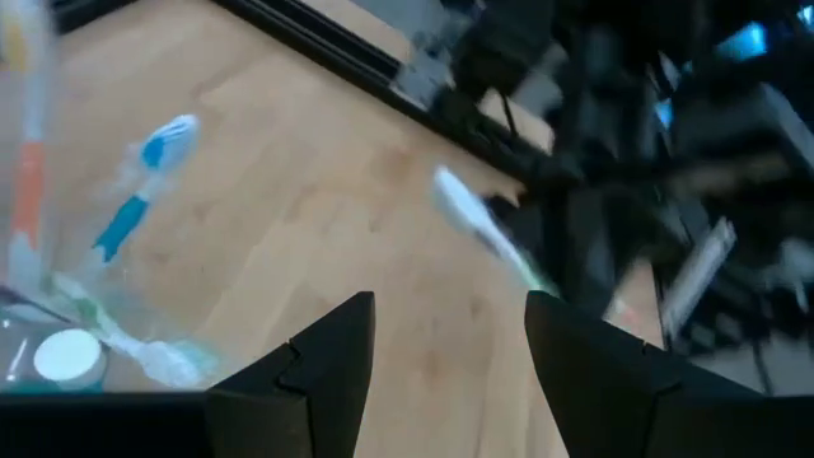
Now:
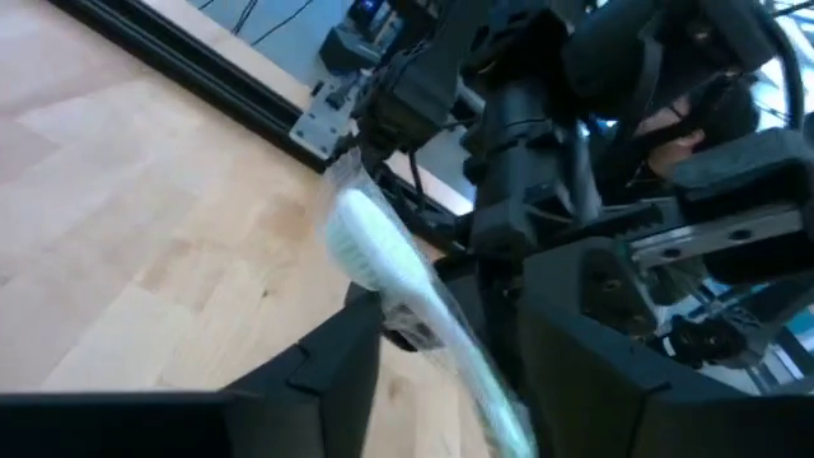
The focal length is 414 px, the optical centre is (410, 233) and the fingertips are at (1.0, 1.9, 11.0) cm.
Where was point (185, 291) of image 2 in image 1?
[313, 225]
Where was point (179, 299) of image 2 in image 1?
[310, 230]
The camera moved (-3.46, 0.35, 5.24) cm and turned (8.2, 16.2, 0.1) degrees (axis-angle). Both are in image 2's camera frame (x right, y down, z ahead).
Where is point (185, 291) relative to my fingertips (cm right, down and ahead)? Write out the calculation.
Match in image 1: (313, 225)
Lens distortion: small, but the parallax is too slight for a reliable depth
Depth by eye ≈ 28.2 cm
Right of the camera ≈ -15.5 cm
Down from the camera ≈ 4.1 cm
Offset = (right, down, depth) - fingertips = (-15.5, 4.1, 28.2) - (1.0, 1.9, 11.0) = (-16.5, 2.2, 17.2) cm
Would closing now pinch that exact spot? no
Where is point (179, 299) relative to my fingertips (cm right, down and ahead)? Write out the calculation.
Match in image 1: (310, 230)
Lens distortion: small
Corrected for the turn = (310, 230) rotated by (-8.2, -16.2, -0.1) degrees = (171, 294)
Shift in x = 171 - 179 = -8 px, too small to triangulate
Depth by eye ≈ 27.7 cm
Right of the camera ≈ -15.6 cm
Down from the camera ≈ 4.5 cm
Offset = (right, down, depth) - fingertips = (-15.6, 4.5, 27.7) - (1.0, 1.9, 11.0) = (-16.6, 2.6, 16.7) cm
Would closing now pinch that exact spot? no
